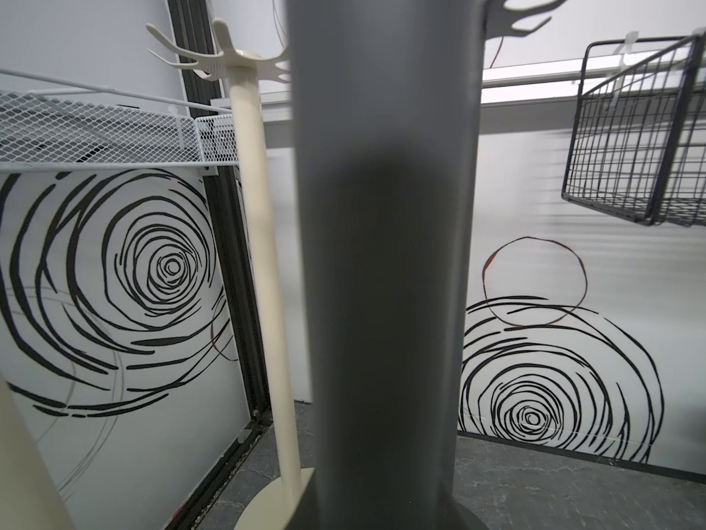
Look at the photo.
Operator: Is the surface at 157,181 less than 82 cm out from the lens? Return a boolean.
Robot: True
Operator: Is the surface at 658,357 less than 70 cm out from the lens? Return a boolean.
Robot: True
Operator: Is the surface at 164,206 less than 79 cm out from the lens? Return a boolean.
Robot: True
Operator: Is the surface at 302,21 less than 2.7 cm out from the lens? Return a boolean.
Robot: False
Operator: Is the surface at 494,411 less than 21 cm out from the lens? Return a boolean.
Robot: False
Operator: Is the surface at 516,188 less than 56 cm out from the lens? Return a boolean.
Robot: True
